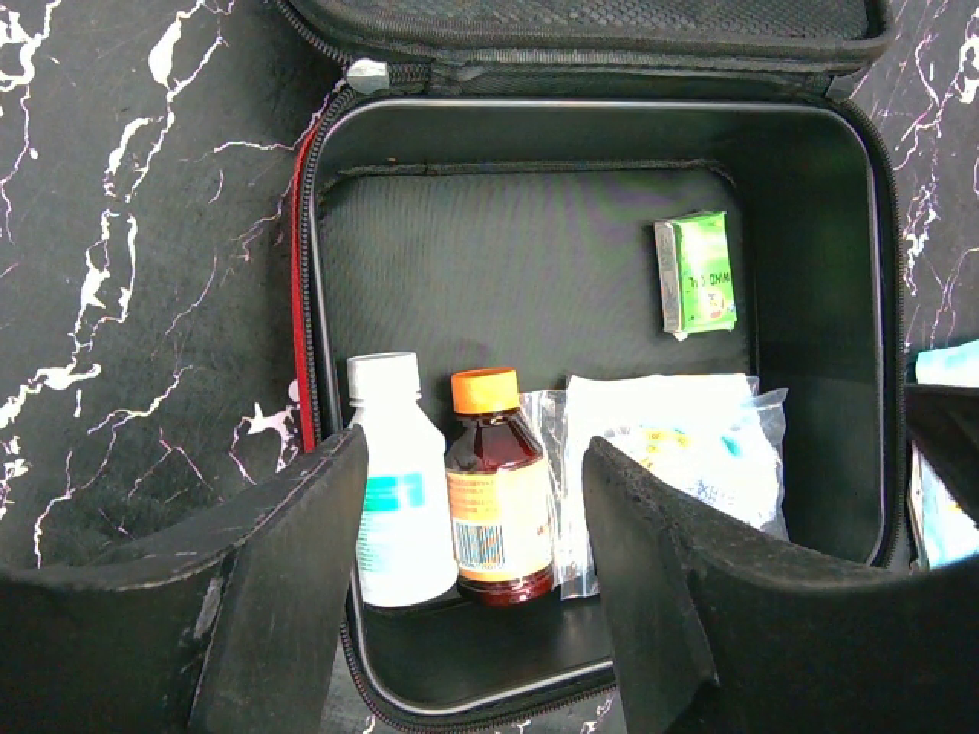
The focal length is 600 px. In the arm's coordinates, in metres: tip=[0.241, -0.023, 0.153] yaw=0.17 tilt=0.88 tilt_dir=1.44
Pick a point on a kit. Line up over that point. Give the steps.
Kit: pixel (494, 159)
Going straight down, the gripper lands at: (394, 406)
Gap right in the picture ≈ 0.050 m
Gap up in the picture ≈ 0.110 m
Picture right, in the arm's axes = (cos(yaw), sin(yaw)) = (cos(0.17), sin(0.17)) = (0.986, 0.169)
Picture up, in the arm's axes = (-sin(yaw), cos(yaw)) = (-0.169, 0.986)
Move = gap right × picture right + gap up × picture up = 0.050 × (0.986, 0.169) + 0.110 × (-0.169, 0.986) = (0.031, 0.117) m
New position = tip + move = (0.241, -0.023) + (0.031, 0.117) = (0.272, 0.094) m
Length of the move = √(0.031² + 0.117²) = 0.121 m
Lined up before the move (within 0.02 m)? 0.121 ≥ 0.02, so no
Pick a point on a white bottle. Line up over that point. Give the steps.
White bottle: pixel (406, 561)
Going straight down, the gripper lands at: (394, 406)
Gap right in the picture ≈ 0.002 m
Gap up in the picture ≈ -0.061 m
Picture right, in the arm's axes = (cos(yaw), sin(yaw)) = (cos(0.17), sin(0.17)) = (0.986, 0.169)
Picture up, in the arm's axes = (-sin(yaw), cos(yaw)) = (-0.169, 0.986)
Move = gap right × picture right + gap up × picture up = 0.002 × (0.986, 0.169) + (-0.061) × (-0.169, 0.986) = (0.012, -0.060) m
New position = tip + move = (0.241, -0.023) + (0.012, -0.060) = (0.253, -0.083) m
Length of the move = √(0.012² + (-0.060)²) = 0.061 m
Lined up before the move (within 0.02 m)? 0.061 ≥ 0.02, so no
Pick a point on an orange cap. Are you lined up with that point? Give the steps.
Orange cap: pixel (481, 390)
Going straight down, the gripper lands at: (394, 406)
Gap right in the picture ≈ 0.036 m
Gap up in the picture ≈ 0.006 m
Picture right, in the arm's axes = (cos(yaw), sin(yaw)) = (cos(0.17), sin(0.17)) = (0.986, 0.169)
Picture up, in the arm's axes = (-sin(yaw), cos(yaw)) = (-0.169, 0.986)
Move = gap right × picture right + gap up × picture up = 0.036 × (0.986, 0.169) + 0.006 × (-0.169, 0.986) = (0.034, 0.012) m
New position = tip + move = (0.241, -0.023) + (0.034, 0.012) = (0.275, -0.011) m
Length of the move = √(0.034² + 0.012²) = 0.036 m
Lined up (within 0.02 m)? 0.036 ≥ 0.02, so no
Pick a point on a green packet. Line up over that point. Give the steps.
Green packet: pixel (692, 243)
Going straight down, the gripper lands at: (394, 406)
Gap right in the picture ≈ 0.148 m
Gap up in the picture ≈ 0.075 m
Picture right, in the arm's axes = (cos(yaw), sin(yaw)) = (cos(0.17), sin(0.17)) = (0.986, 0.169)
Picture up, in the arm's axes = (-sin(yaw), cos(yaw)) = (-0.169, 0.986)
Move = gap right × picture right + gap up × picture up = 0.148 × (0.986, 0.169) + 0.075 × (-0.169, 0.986) = (0.133, 0.099) m
New position = tip + move = (0.241, -0.023) + (0.133, 0.099) = (0.374, 0.076) m
Length of the move = √(0.133² + 0.099²) = 0.166 m
Lined up before the move (within 0.02 m)? 0.166 ≥ 0.02, so no
